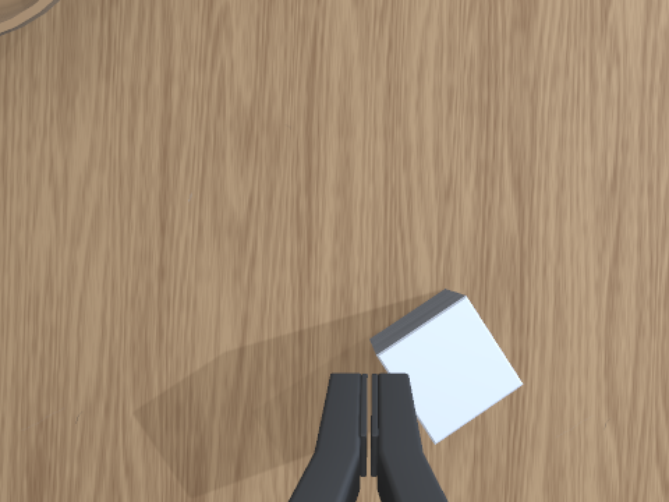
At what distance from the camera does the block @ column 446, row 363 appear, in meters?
Maybe 0.19 m.
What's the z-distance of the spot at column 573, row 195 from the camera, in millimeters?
Looks like 225 mm.
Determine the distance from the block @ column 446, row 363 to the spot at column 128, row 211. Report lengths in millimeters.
Around 134 mm.
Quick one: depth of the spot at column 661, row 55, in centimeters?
It's roughly 23 cm from the lens.
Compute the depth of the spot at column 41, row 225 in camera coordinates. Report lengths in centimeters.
22 cm.
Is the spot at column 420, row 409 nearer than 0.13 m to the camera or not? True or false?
false
